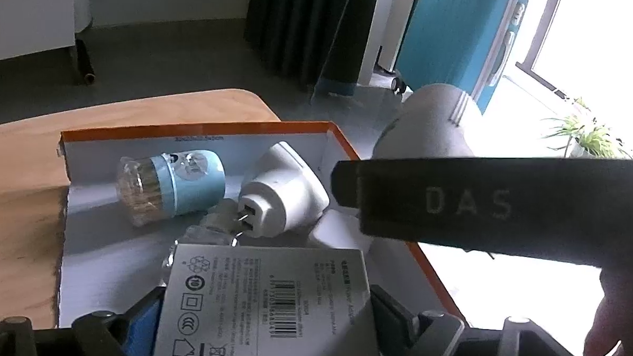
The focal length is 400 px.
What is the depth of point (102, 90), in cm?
109.8
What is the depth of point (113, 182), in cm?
28.4
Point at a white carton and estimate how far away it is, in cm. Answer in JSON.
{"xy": [256, 326], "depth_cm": 12.6}
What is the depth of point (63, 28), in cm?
87.5
